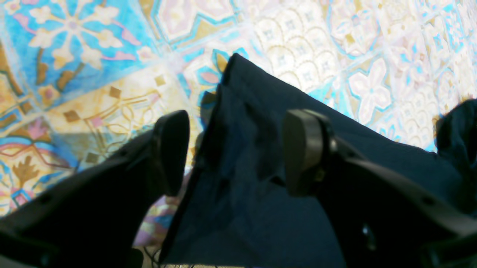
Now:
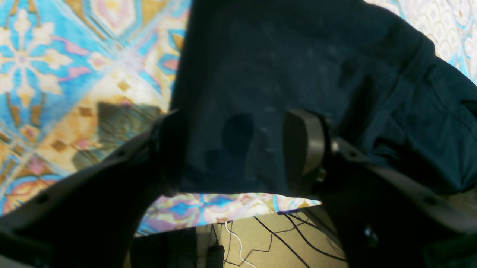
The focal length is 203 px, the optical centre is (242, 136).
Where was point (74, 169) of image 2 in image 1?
[76, 147]
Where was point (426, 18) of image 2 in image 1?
[408, 105]
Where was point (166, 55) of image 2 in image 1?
[205, 67]
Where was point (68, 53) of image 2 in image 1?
[122, 38]
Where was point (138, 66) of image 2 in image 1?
[179, 68]
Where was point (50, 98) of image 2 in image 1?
[86, 69]
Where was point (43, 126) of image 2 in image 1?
[66, 92]
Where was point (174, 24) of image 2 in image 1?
[219, 46]
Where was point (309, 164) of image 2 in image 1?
on the gripper
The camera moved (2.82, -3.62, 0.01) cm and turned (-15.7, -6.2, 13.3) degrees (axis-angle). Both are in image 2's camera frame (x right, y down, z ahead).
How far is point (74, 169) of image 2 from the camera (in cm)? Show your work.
Same point in image 1: (76, 147)
Lens distortion: small
Without the rotation = (76, 147) rotated by (15.7, 6.2, -13.3) degrees = (110, 126)
Parallax in y = 126 - 169 = -43 px
Pixels from centre = 126 - 136 = -10 px
Depth = (focal length * move down - pixels from centre * move ahead) / parallax = (203 * (-3.62) - (-10) * 0.01) / (-43) = (-734.86 - (-0.1)) / (-43) = -734.76 / (-43) = 17.1 cm
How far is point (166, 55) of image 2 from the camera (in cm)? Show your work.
Same point in image 1: (205, 67)
Lens distortion: small
Without the rotation = (205, 67) rotated by (15.7, 6.2, -13.3) degrees = (200, 9)
Parallax in y = 9 - 55 = -46 px
Pixels from centre = 9 - 136 = -127 px
Depth = (focal length * move down - pixels from centre * move ahead) / parallax = (203 * (-3.62) - (-127) * 0.01) / (-46) = (-734.86 - (-1.27)) / (-46) = -733.59 / (-46) = 15.9 cm
